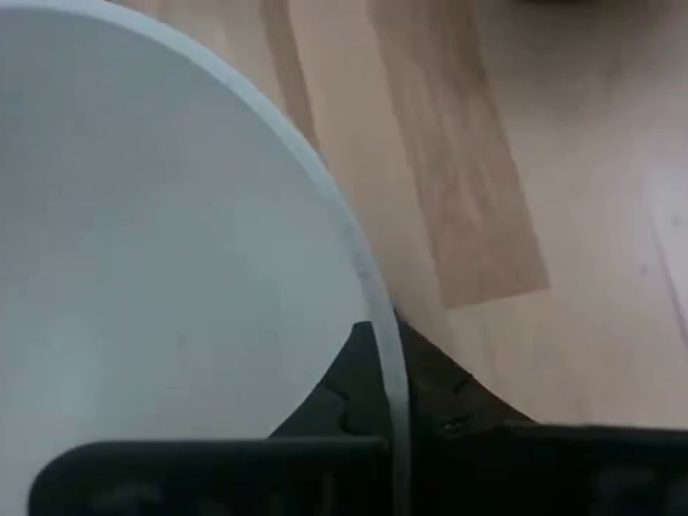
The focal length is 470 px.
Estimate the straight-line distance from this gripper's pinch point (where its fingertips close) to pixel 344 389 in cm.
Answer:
3.9

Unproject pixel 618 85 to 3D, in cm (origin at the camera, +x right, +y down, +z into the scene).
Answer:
(11.7, -7.4, 20.1)

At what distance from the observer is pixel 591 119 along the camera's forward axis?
0.203 metres

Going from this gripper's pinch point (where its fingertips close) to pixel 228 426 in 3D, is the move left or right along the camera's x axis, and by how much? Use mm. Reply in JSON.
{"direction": "left", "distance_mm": 38}

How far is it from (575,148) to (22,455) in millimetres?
231

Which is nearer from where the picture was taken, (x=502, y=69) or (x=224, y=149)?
(x=224, y=149)

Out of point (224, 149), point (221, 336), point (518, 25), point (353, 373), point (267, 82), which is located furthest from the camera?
point (267, 82)

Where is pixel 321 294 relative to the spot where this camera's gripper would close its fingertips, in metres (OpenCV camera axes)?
(-0.012, -0.010, 0.001)

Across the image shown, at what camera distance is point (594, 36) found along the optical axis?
0.205 metres

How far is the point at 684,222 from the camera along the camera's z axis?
18.8cm

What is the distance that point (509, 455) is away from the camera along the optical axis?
0.047 metres

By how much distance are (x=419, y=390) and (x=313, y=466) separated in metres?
0.041

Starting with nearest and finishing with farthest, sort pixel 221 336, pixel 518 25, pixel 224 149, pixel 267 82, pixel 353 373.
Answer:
pixel 353 373 < pixel 224 149 < pixel 221 336 < pixel 518 25 < pixel 267 82

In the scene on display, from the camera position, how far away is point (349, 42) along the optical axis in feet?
0.812

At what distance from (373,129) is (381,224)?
0.162 feet

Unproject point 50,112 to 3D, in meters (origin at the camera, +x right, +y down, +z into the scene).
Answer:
(-0.066, -0.032, 0.101)

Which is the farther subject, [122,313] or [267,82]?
[267,82]

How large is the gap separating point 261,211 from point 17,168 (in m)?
0.060

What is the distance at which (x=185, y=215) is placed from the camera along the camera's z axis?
116 mm

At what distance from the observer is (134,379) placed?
0.129 m

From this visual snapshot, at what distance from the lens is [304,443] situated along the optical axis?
35 millimetres

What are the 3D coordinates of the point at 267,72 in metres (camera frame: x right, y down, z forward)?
(-0.044, -0.106, 0.264)

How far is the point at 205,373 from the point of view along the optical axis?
0.127 meters

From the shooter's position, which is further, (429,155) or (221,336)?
(429,155)

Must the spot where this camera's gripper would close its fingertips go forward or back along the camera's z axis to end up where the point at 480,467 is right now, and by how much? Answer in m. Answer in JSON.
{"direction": "back", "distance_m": 0.057}

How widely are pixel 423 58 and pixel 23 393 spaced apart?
21.7 centimetres

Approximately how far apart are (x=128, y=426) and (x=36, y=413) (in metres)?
0.026
